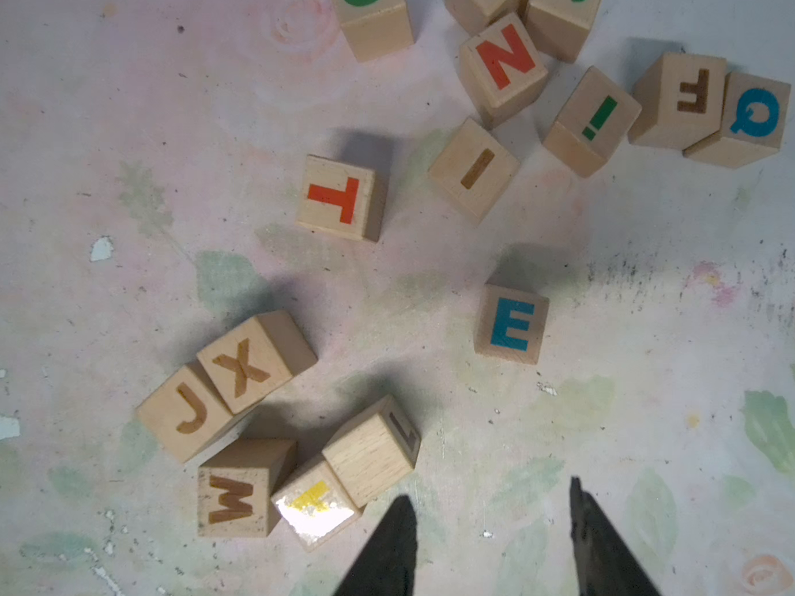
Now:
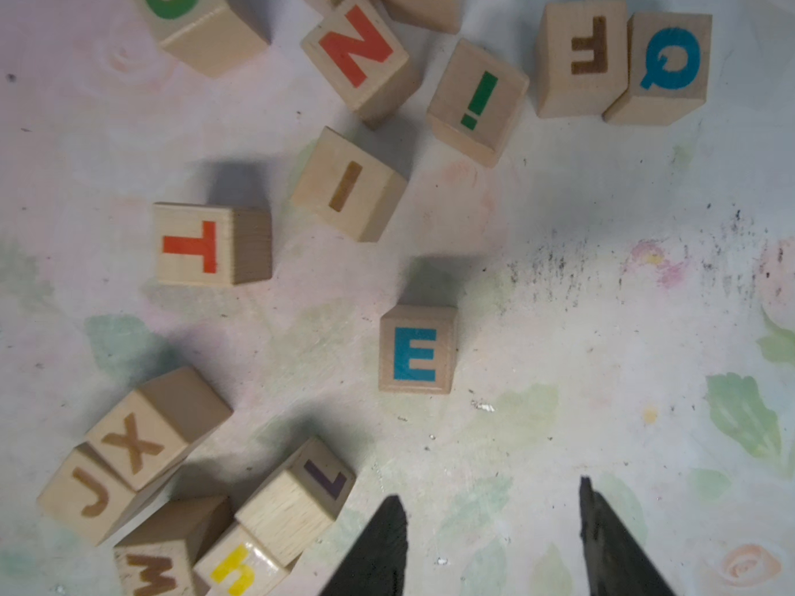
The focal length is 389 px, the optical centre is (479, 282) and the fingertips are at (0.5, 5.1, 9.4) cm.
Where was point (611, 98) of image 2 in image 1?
[700, 137]
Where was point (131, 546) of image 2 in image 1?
[216, 467]
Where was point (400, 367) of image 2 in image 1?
[498, 333]
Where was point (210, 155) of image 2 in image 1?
[344, 125]
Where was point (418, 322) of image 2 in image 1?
[520, 295]
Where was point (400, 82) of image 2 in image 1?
[530, 93]
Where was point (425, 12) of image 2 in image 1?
[556, 42]
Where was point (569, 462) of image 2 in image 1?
[616, 453]
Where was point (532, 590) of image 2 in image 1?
[566, 574]
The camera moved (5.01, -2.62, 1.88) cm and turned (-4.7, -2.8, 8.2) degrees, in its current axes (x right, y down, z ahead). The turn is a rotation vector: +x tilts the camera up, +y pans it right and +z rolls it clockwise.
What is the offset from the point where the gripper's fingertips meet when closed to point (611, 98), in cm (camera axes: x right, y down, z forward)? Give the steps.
Same point in image 1: (700, 137)
Lens distortion: small
Corrected for the turn = (700, 137) rotated by (4.7, 2.8, -8.2) degrees = (708, 61)
Shift in x = 708 - 611 = 97 px
Pixels from centre = 708 - 479 = 229 px
Depth = (focal length * move right - pixels from centre * move ahead) / shift = (389 * 5.01 - 229 * 1.88) / 97 = (1948.89 - 430.52) / 97 = 1518.37 / 97 = 15.7 cm
Right of the camera ≈ 5.3 cm
Down from the camera ≈ -6.9 cm
Offset = (right, down, depth) - fingertips = (5.3, -6.9, 15.7) - (0.5, 5.1, 9.4) = (4.8, -12.0, 6.3) cm
If I closed now, would that point be between the fingertips? no
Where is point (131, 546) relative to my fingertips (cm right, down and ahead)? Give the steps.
Same point in image 1: (216, 467)
Lens distortion: small
Corrected for the turn = (216, 467) rotated by (4.7, 2.8, -8.2) degrees = (276, 456)
Shift in x = 276 - 131 = 145 px
Pixels from centre = 276 - 479 = -203 px
Depth = (focal length * move right - pixels from centre * move ahead) / shift = (389 * 5.01 - (-203) * 1.88) / 145 = (1948.89 - (-381.64)) / 145 = 2330.53 / 145 = 16.1 cm
Right of the camera ≈ -14.5 cm
Down from the camera ≈ 10.2 cm
Offset = (right, down, depth) - fingertips = (-14.5, 10.2, 16.1) - (0.5, 5.1, 9.4) = (-15.0, 5.1, 6.7) cm
If I closed now, would that point be between the fingertips? no
